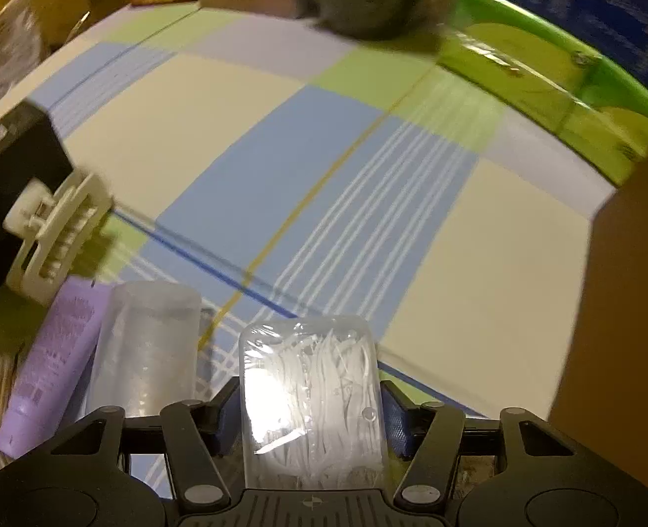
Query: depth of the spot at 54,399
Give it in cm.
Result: 13
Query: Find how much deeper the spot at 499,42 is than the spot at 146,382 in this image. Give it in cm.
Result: 9
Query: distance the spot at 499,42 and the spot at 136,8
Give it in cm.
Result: 44
